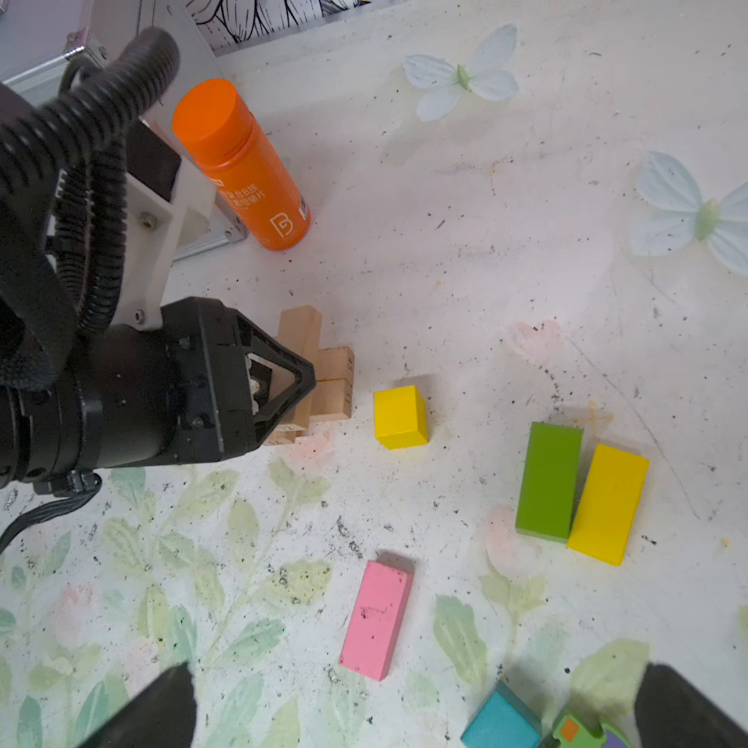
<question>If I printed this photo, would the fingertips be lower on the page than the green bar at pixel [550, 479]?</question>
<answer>Yep.</answer>
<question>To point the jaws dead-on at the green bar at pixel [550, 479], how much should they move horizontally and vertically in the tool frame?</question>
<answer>The gripper should go 7.9 cm right and 5.4 cm down.</answer>
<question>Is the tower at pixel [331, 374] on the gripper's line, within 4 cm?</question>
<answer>Nope</answer>
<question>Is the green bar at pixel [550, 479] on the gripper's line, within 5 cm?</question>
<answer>Nope</answer>
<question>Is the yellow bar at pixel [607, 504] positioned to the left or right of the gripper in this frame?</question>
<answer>I'd say right.</answer>
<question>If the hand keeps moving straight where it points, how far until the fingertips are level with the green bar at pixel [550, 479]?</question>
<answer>I'd say 15.9 cm.</answer>
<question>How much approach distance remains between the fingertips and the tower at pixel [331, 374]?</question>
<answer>About 25.5 cm, forward only.</answer>
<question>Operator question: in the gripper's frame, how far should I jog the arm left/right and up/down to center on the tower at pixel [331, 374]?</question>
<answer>The alignment correction needed for the tower at pixel [331, 374] in the tool frame is 5.9 cm left and 2.9 cm down.</answer>
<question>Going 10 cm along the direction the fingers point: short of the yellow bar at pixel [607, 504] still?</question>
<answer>Yep</answer>
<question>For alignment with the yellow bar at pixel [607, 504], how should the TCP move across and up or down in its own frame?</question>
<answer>It's 11.3 cm right and 6.6 cm down.</answer>
